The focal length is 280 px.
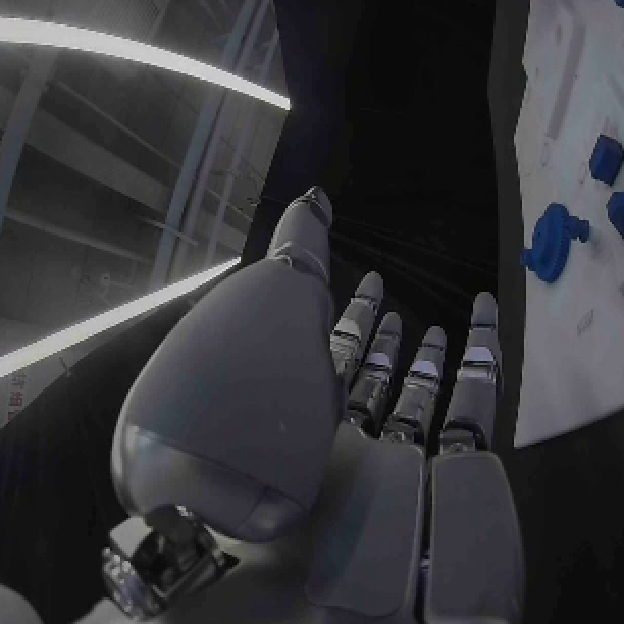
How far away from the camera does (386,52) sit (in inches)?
40.98

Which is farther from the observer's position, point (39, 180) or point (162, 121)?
point (162, 121)

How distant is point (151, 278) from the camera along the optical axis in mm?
2398

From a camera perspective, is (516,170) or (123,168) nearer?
(516,170)

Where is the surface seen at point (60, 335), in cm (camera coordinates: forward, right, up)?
(118.0, -142.2, -17.4)

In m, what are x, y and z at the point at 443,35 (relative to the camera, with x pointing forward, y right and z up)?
(0.823, 0.572, 0.860)

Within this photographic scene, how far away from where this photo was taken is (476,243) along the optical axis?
926mm

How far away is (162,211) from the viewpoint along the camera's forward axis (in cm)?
233.5

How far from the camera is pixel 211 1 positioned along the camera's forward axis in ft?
6.960

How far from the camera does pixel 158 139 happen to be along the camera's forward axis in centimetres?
212.5

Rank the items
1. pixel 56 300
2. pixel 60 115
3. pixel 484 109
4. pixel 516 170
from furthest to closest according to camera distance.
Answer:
pixel 56 300 > pixel 60 115 > pixel 484 109 > pixel 516 170

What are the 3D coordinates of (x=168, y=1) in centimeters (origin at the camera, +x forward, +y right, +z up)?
(177.0, -140.7, 246.4)

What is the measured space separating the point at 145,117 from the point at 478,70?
2.553 meters

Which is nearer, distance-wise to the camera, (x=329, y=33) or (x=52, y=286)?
(x=329, y=33)

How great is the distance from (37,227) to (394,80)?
8.423 ft

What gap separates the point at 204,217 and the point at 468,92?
96.85 inches

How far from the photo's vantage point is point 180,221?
245.8cm

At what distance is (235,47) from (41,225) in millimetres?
2452

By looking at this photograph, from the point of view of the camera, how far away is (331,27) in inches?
43.82

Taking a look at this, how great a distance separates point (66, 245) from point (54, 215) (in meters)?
0.304

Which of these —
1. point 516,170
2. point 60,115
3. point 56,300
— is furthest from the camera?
point 56,300

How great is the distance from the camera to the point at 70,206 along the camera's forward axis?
1.604 metres

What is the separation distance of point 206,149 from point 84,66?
134.7 cm
